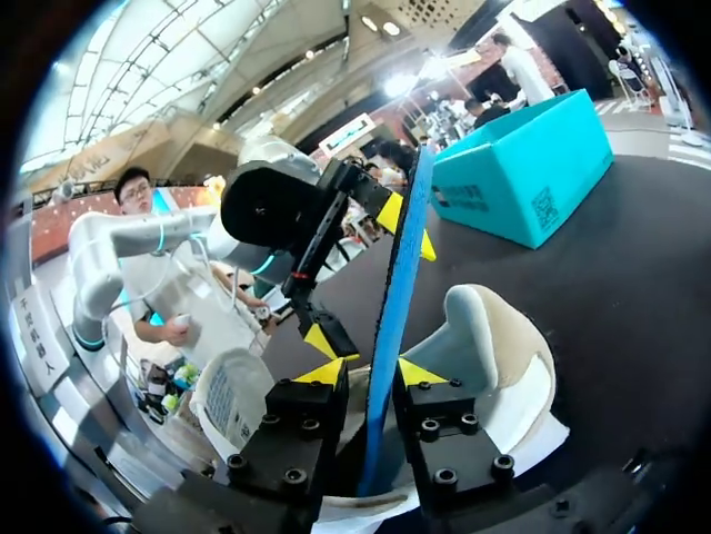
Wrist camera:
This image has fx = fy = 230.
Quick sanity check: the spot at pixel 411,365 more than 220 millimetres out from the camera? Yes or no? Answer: no
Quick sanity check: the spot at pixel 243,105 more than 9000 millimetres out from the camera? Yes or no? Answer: no
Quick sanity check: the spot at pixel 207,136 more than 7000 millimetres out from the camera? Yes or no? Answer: no
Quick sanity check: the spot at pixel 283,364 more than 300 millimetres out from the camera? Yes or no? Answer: yes
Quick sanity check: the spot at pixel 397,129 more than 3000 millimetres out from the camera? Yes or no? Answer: yes
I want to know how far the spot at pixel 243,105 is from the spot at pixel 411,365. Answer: Straight line: 6751 millimetres.
